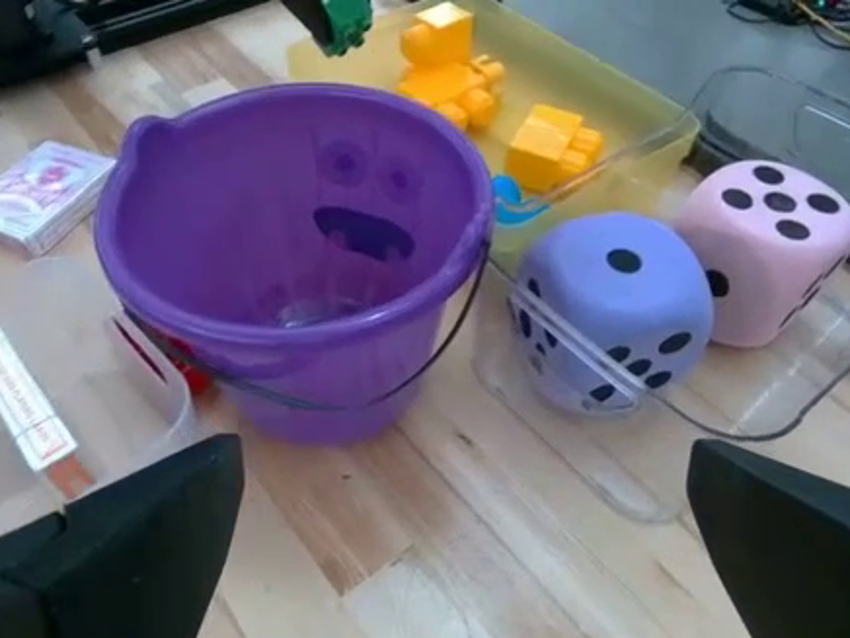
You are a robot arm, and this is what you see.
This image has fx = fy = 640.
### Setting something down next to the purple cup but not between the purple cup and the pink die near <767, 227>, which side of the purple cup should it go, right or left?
Left.

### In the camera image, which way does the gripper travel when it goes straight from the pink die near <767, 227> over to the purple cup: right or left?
Left.

